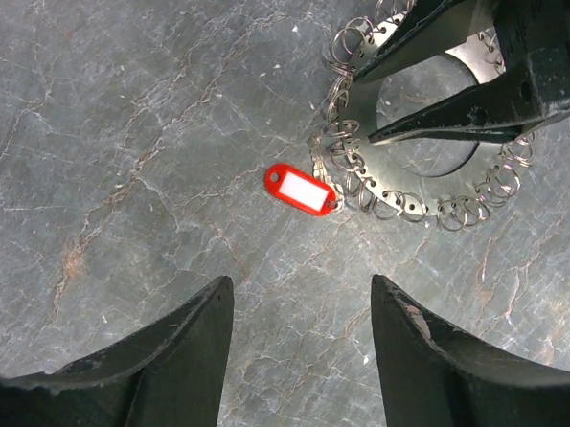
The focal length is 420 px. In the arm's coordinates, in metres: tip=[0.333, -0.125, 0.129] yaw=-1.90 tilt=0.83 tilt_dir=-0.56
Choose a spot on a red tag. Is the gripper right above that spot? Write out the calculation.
Red tag: at (291, 186)
Spot straight below the gripper: (256, 246)
Gap right in the picture ~ 0.023 m
Gap up in the picture ~ 0.038 m
Picture right, in the arm's axes = (cos(yaw), sin(yaw)) = (cos(-1.90), sin(-1.90)) = (-0.323, -0.946)
Picture up, in the arm's axes = (-sin(yaw), cos(yaw)) = (0.946, -0.323)
Move = gap right * picture right + gap up * picture up = 0.023 * (-0.323, -0.946) + 0.038 * (0.946, -0.323) = (0.029, -0.034) m
New position = tip + move = (0.333, -0.125) + (0.029, -0.034) = (0.362, -0.159) m
Length of the move = sqrt(0.029**2 + (-0.034)**2) = 0.045 m
Lined up (within 0.02 m)? 0.045 >= 0.02, so no
